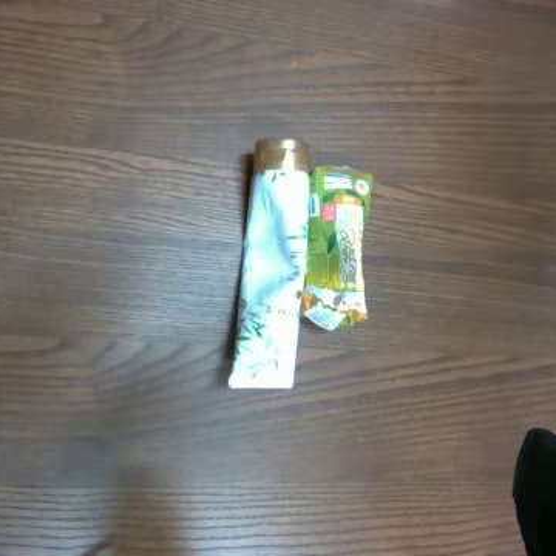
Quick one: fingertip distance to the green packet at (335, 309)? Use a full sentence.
Measured from the fingertips, the green packet at (335, 309) is 33.3 cm away.

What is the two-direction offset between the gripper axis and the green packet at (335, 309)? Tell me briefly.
Move 7.7 cm right and 13.5 cm down.

